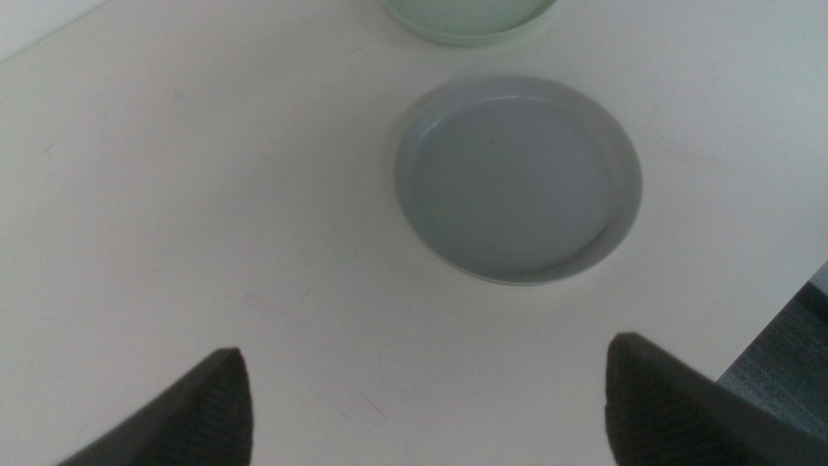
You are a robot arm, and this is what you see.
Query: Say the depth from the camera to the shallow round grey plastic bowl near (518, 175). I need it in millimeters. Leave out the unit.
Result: 452
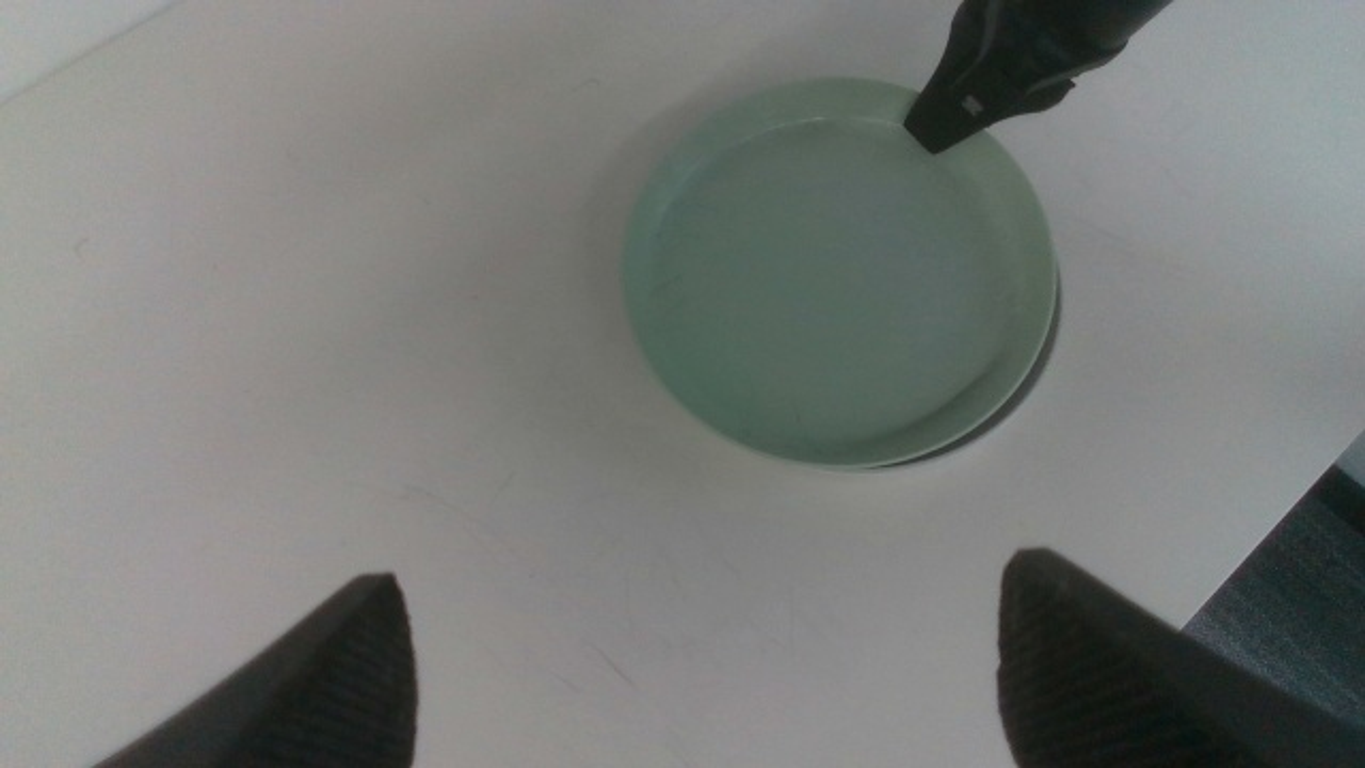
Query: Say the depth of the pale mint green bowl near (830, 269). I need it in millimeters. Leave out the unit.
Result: 458
